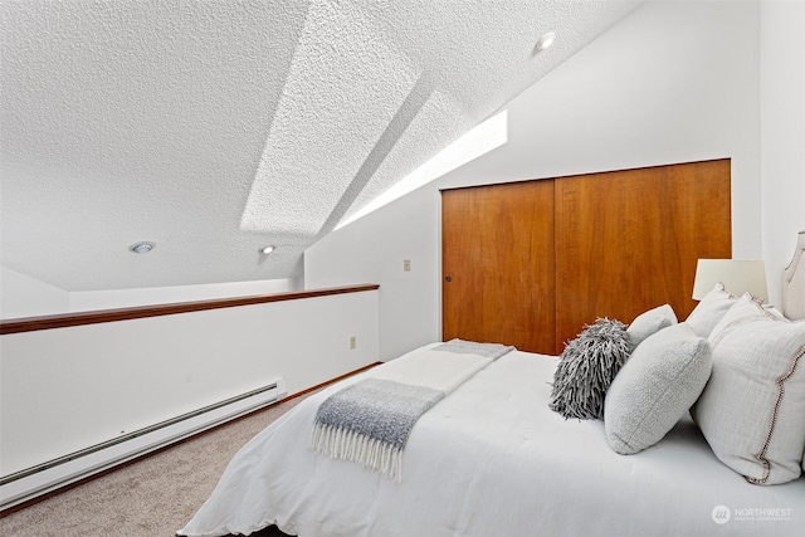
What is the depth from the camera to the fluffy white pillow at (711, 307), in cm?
153.0
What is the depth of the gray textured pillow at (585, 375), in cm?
135.4
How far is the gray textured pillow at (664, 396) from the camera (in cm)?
108.2
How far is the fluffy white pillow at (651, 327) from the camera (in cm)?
149.1
